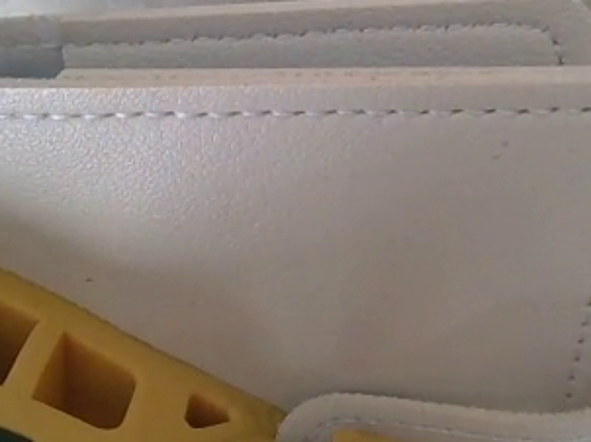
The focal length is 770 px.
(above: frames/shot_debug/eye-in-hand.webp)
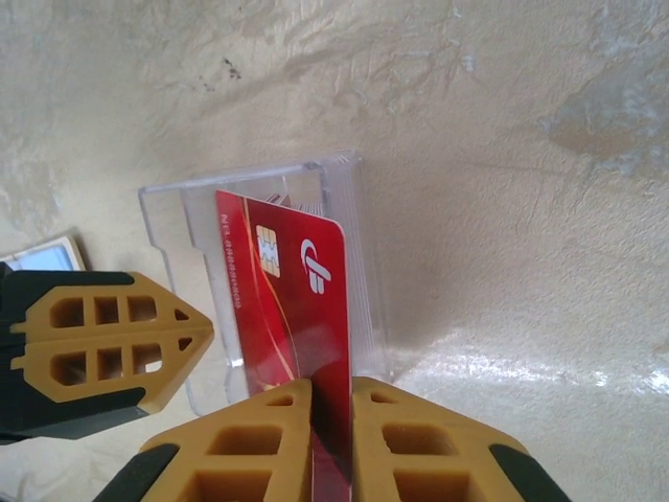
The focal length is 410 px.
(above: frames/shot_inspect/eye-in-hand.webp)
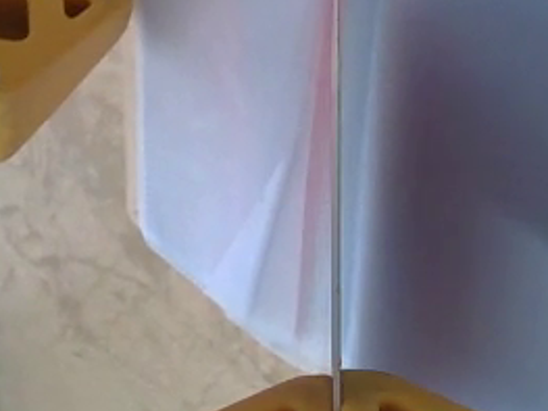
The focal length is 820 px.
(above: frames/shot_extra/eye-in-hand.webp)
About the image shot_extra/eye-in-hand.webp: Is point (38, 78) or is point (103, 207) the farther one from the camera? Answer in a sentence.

Comparing how far point (38, 78) and point (103, 207) are from the camera, the farther is point (103, 207).

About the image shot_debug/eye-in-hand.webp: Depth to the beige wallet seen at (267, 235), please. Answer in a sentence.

The beige wallet seen at (267, 235) has a depth from the camera of 0.081 meters.

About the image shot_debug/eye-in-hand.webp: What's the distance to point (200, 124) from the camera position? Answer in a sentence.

The distance between the lens and point (200, 124) is 0.075 meters.

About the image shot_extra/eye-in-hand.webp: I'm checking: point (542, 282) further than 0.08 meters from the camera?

yes

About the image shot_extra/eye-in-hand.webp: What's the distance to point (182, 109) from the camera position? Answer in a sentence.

Point (182, 109) is at a depth of 0.185 meters.

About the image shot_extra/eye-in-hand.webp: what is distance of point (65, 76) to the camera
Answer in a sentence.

The range from the camera to point (65, 76) is 0.153 meters.

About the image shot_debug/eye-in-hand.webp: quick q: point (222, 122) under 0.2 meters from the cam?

yes

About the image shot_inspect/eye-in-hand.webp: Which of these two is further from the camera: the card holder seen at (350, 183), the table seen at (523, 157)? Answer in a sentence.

Comparing how far the card holder seen at (350, 183) and the table seen at (523, 157) are from the camera, the farther is the card holder.

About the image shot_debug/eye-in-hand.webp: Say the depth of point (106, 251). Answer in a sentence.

The distance between the lens and point (106, 251) is 0.086 meters.

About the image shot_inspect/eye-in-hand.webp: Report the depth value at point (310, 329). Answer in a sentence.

Seen from the camera, point (310, 329) lies at a depth of 0.091 meters.

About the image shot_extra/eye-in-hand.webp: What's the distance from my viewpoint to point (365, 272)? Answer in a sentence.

The image puts point (365, 272) at a depth of 0.149 meters.

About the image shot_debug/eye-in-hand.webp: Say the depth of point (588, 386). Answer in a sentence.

Measured from the camera, point (588, 386) is 0.085 meters away.

